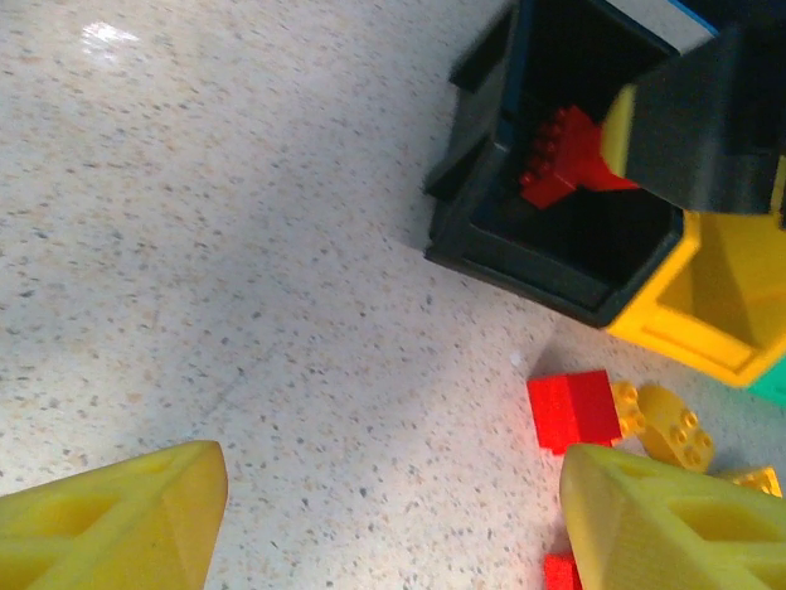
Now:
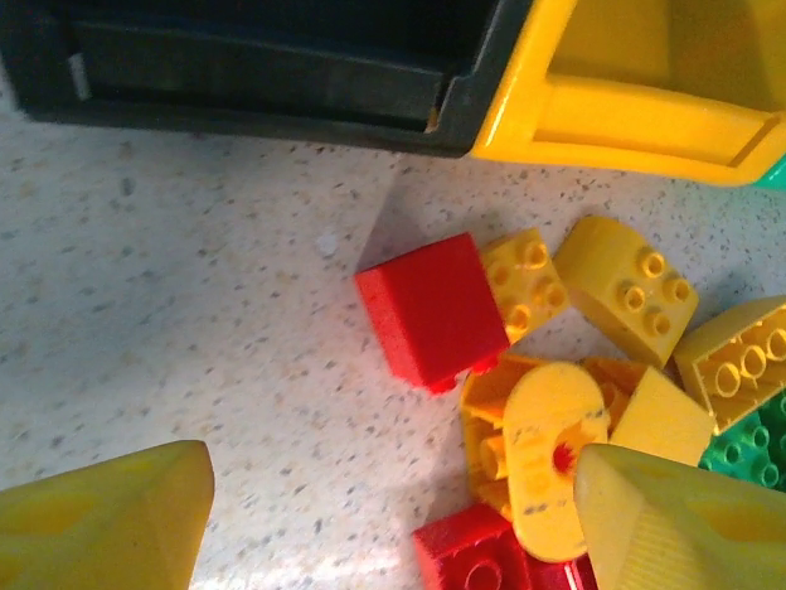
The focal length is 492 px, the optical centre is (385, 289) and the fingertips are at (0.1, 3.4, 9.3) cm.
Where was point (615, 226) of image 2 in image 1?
[668, 392]
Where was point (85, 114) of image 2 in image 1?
[447, 260]
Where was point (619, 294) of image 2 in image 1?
[672, 432]
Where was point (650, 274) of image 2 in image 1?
[689, 425]
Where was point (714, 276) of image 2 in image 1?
[719, 446]
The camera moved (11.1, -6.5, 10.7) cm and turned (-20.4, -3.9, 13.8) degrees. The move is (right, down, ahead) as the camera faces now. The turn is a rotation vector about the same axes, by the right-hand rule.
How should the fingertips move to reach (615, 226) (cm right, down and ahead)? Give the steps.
Same point in image 1: (668, 392)
Lens distortion: small
Without the rotation = (668, 392) rotated by (20.4, 3.9, -13.8) degrees = (715, 138)
Parallax in x = 715 - 615 = 100 px
Pixels from centre = 715 - 385 = 330 px
Depth = (focal length · move right - pixels from centre · move ahead) / parallax = (492 · 11.1 - 330 · 10.7) / 100 = (5461.2 - 3531) / 100 = 1930.2 / 100 = 19.3 cm
Right of the camera = (x - centre x) · depth / focal length = (615 - 385) · 19.3 / 492 = 9.0 cm
Down from the camera = (y - centre y) · depth / focal length = (226 - 289) · 19.3 / 492 = -2.5 cm
Offset = (right, down, depth) - fingertips = (9.0, -2.5, 19.3) - (0.1, 3.4, 9.3) = (8.9, -5.9, 10.0) cm
Between the fingers? no
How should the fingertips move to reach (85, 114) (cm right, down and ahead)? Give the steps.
Same point in image 1: (447, 260)
Lens distortion: small
Without the rotation = (447, 260) rotated by (20.4, 3.9, -13.8) degrees = (457, 52)
Parallax in x = 457 - 85 = 372 px
Pixels from centre = 457 - 385 = 72 px
Depth = (focal length · move right - pixels from centre · move ahead) / parallax = (492 · 11.1 - 72 · 10.7) / 372 = (5461.2 - 770.4) / 372 = 4690.8 / 372 = 12.6 cm
Right of the camera = (x - centre x) · depth / focal length = (85 - 385) · 12.6 / 492 = -7.7 cm
Down from the camera = (y - centre y) · depth / focal length = (114 - 289) · 12.6 / 492 = -4.5 cm
Offset = (right, down, depth) - fingertips = (-7.7, -4.5, 12.6) - (0.1, 3.4, 9.3) = (-7.8, -7.9, 3.3) cm
Between the fingers? no
